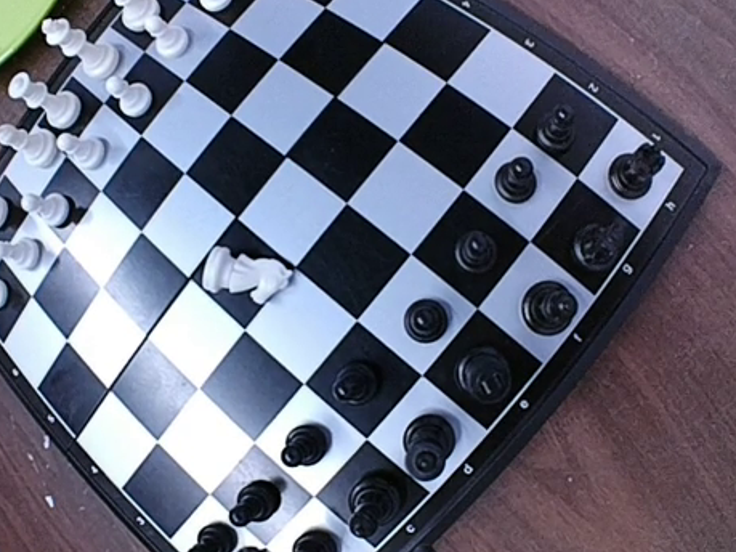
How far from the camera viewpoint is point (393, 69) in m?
0.210

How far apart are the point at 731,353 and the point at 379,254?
0.513ft

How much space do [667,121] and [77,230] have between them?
0.270m

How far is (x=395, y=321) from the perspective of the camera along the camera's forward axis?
20.0 cm

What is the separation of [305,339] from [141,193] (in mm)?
97

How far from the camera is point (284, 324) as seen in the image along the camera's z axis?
20.6 cm

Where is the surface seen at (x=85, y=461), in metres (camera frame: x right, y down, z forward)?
(-0.127, 0.085, 0.215)

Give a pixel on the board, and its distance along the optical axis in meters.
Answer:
(337,122), 0.211 meters

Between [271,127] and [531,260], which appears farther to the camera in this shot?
[271,127]

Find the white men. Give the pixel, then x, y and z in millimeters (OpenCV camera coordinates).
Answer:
(95,60), at (-127, -103, 221)

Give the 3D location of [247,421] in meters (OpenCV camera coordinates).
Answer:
(-0.047, 0.057, 0.205)

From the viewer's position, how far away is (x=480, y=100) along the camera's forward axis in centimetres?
20.4

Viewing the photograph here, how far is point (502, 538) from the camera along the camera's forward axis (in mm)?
202

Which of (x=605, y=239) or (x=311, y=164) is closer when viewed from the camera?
(x=605, y=239)

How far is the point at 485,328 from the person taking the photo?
0.195 metres

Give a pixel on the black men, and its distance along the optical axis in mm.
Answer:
(480, 373), 188 mm

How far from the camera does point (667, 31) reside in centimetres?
21.1

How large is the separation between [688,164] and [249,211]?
0.178 metres

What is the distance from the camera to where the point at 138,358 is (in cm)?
21.5
